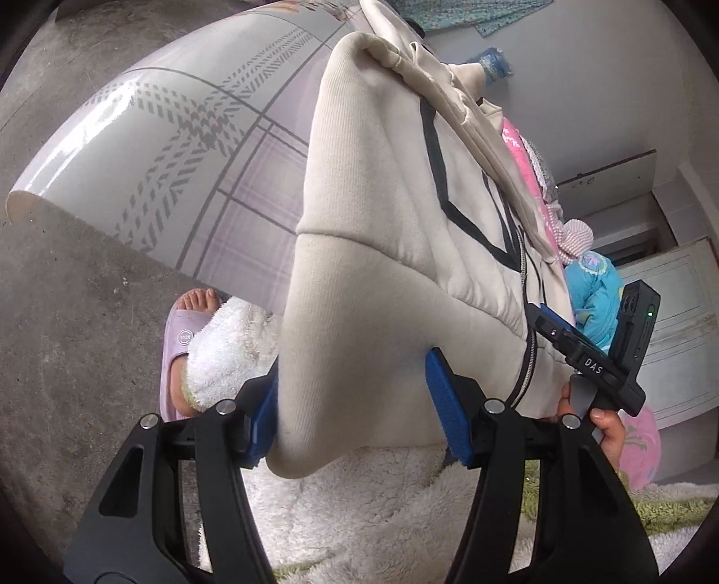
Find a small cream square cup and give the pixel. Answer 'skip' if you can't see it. skip
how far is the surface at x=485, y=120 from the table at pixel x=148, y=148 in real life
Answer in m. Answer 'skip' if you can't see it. 0.440m
